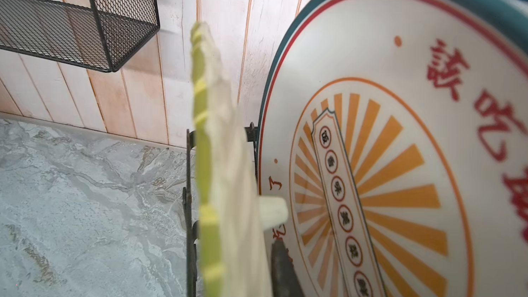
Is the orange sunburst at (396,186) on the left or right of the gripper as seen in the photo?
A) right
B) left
A) right
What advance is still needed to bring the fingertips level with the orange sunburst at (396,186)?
0.6 centimetres
